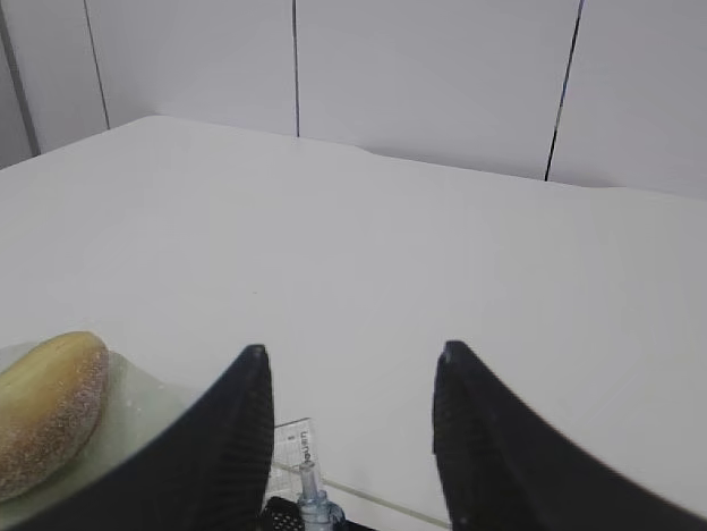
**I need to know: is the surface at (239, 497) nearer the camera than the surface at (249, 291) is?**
yes

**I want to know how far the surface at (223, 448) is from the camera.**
3.1 in

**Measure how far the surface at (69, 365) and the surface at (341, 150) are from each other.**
25.1 in

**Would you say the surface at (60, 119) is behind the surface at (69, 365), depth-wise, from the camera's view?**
yes

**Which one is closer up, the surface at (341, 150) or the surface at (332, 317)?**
the surface at (332, 317)

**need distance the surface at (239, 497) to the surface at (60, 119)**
50.9 in

